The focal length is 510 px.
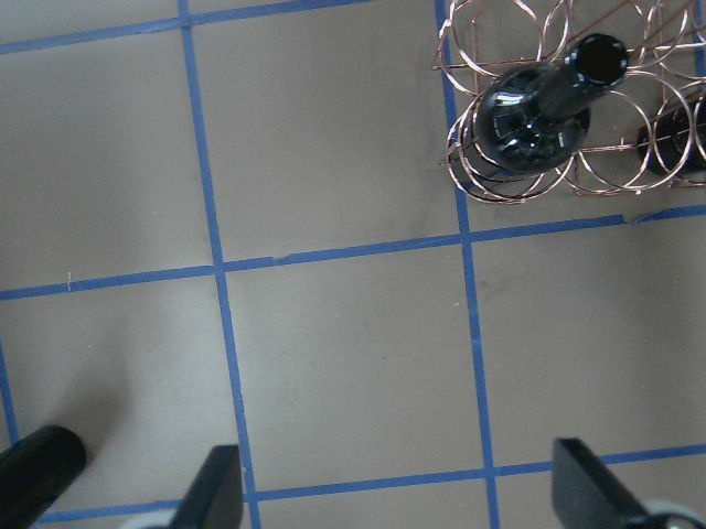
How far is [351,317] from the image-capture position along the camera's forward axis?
1.658 feet

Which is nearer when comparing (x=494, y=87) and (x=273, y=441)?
(x=494, y=87)

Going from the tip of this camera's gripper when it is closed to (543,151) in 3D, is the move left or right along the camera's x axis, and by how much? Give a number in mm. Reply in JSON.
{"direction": "right", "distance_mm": 105}

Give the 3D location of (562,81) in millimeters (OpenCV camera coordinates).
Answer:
(100, -89, 252)

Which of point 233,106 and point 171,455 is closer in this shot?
point 233,106

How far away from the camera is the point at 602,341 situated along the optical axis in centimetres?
49.9

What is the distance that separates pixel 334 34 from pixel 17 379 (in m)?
0.473

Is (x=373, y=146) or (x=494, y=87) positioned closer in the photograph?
(x=494, y=87)

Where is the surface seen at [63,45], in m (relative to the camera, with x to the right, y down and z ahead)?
(-0.286, -0.209, 0.490)

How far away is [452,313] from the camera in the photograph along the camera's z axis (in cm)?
50.2

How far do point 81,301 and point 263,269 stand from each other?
18.8 centimetres

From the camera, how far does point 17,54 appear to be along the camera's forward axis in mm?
492

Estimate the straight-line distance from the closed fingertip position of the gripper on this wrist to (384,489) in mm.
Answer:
400

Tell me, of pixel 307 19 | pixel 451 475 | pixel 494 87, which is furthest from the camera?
pixel 451 475

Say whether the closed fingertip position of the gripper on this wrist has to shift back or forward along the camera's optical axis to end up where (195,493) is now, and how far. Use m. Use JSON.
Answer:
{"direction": "back", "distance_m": 0.043}

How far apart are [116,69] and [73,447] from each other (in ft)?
1.235

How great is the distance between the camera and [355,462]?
51.8 cm

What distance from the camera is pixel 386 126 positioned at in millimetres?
488

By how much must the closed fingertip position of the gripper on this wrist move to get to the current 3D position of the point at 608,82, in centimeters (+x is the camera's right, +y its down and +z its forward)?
(10.5, -14.3, 7.7)

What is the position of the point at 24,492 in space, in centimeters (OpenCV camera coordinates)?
(-28.5, 19.7, 43.1)

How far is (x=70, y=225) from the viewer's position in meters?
0.506

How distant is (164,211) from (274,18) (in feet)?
0.699

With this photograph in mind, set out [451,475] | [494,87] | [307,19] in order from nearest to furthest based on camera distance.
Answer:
[494,87] → [307,19] → [451,475]

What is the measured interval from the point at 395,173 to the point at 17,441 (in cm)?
47.9

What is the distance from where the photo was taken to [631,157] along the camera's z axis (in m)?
0.483

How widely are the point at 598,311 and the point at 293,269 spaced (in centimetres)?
30.1

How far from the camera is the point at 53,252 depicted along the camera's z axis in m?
0.509
